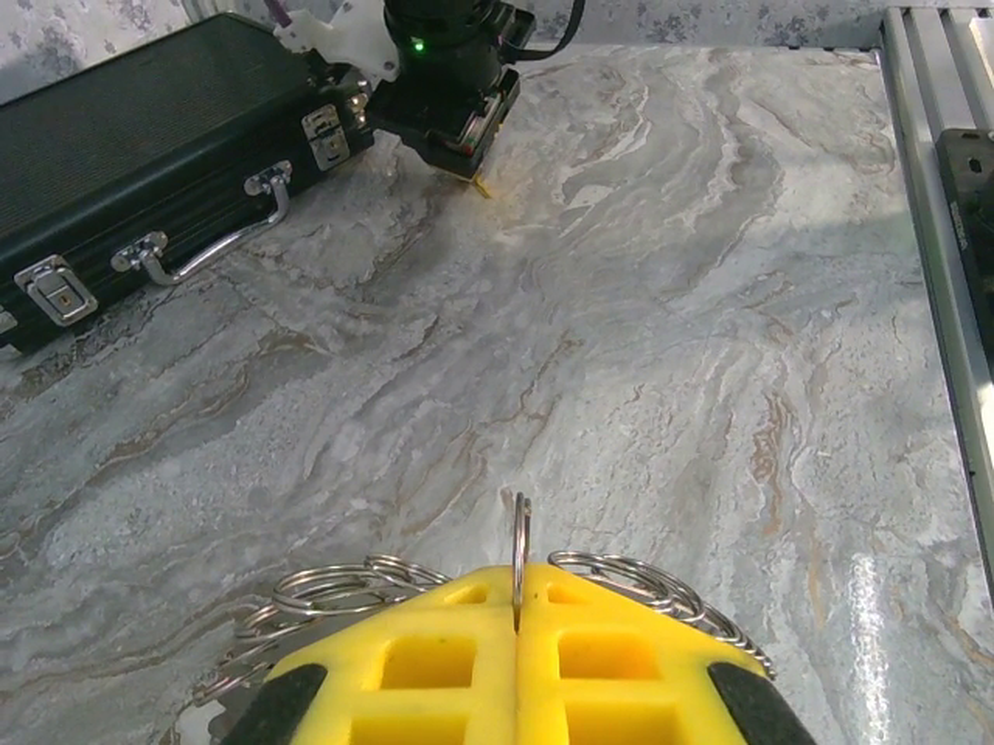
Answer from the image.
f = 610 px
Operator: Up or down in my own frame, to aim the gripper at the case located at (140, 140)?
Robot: Up
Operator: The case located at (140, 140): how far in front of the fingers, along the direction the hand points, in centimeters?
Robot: ~34.3 cm
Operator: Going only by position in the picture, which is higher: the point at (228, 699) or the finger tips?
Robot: The finger tips
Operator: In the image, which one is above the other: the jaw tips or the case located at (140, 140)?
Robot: The case located at (140, 140)
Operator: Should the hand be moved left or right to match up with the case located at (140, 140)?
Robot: Left
